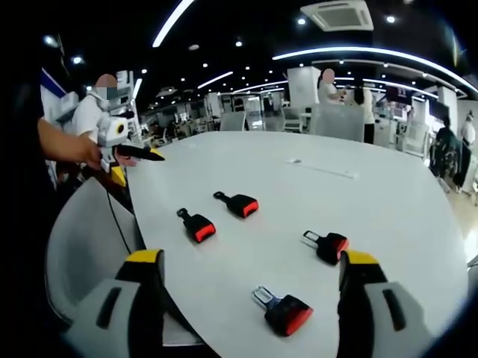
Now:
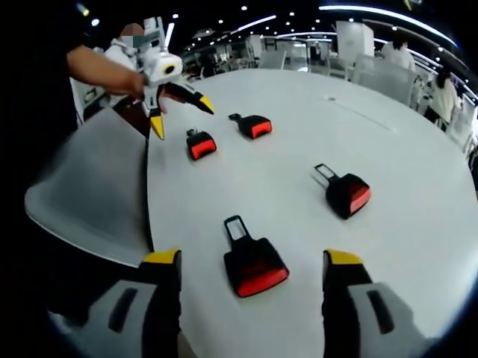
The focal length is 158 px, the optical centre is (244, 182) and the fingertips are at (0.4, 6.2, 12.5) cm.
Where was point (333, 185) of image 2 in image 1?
[321, 245]
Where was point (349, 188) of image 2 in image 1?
[333, 243]
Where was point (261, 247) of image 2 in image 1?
[288, 301]
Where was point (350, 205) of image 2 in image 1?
[337, 255]
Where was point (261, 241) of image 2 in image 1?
[286, 297]
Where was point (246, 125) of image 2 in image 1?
[236, 206]
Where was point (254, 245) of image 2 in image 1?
[282, 301]
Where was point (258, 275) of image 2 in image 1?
[294, 317]
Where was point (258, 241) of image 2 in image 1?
[284, 298]
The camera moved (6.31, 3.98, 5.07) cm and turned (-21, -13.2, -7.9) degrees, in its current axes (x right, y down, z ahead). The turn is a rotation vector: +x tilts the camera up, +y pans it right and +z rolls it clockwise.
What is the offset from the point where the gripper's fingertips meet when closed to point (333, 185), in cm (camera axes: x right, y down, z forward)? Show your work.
Same point in image 1: (321, 245)
Lens distortion: too large to triangulate
Depth by eye ~ 17.1 cm
Right of the camera ~ 10.8 cm
Down from the camera ~ 0.3 cm
Offset = (right, down, depth) - fingertips = (10.8, 0.3, 17.1) - (0.4, 6.2, 12.5) = (10.4, -5.9, 4.6) cm
Between the fingers? no
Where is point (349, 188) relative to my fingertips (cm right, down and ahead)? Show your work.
Same point in image 1: (333, 243)
Lens distortion: significant, but it mostly cancels in the depth
Corrected for the turn = (333, 243) rotated by (21, 13.2, 7.9) degrees = (371, 202)
Shift in x = 371 - 349 = 22 px
Pixels from centre = 371 - 244 = 127 px
Depth = (focal length * move right - pixels from centre * move ahead) / shift = (158 * 6.31 - 127 * 5.07) / 22 = (996.98 - 643.89) / 22 = 353.09 / 22 = 16.0 cm
Right of the camera ~ 12.5 cm
Down from the camera ~ 0.7 cm
Offset = (right, down, depth) - fingertips = (12.5, 0.7, 16.0) - (0.4, 6.2, 12.5) = (12.1, -5.5, 3.5) cm
Between the fingers? no
